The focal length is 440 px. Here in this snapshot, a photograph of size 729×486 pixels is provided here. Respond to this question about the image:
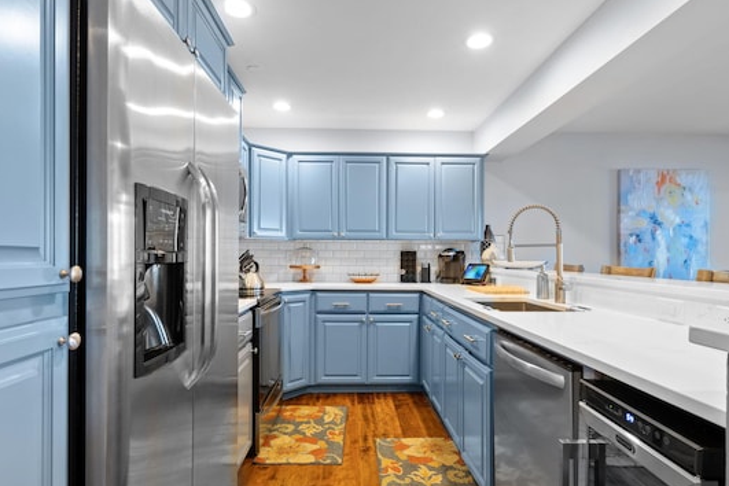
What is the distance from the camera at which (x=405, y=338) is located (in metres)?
3.86

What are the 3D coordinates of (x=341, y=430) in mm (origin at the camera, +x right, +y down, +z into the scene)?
(-160, 1295, 2964)

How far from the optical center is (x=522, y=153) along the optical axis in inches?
191

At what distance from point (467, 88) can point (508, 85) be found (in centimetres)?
32

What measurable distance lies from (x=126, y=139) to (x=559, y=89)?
106 inches

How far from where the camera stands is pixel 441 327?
3.05m

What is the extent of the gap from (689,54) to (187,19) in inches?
127

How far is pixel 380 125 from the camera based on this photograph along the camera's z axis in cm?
457

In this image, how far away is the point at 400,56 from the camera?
2993mm

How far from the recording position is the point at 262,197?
4.05m

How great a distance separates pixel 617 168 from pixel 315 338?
386 cm

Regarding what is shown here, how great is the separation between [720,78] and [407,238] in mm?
2838

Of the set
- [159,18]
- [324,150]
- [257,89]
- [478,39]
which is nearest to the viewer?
[159,18]

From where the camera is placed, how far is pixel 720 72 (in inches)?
132

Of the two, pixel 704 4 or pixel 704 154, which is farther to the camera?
pixel 704 154

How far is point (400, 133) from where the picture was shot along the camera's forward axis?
4.71 meters

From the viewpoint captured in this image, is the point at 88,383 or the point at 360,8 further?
the point at 360,8

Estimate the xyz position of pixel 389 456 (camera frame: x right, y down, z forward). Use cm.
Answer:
(15, 127, 254)

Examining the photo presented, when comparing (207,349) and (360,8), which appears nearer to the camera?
(207,349)

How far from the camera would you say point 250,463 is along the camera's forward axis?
2481 mm

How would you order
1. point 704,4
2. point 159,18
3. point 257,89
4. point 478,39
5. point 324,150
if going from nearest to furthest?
1. point 159,18
2. point 704,4
3. point 478,39
4. point 257,89
5. point 324,150

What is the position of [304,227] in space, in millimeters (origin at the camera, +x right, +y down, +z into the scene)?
(-596, -152, 4313)

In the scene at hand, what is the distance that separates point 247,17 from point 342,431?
2661 mm
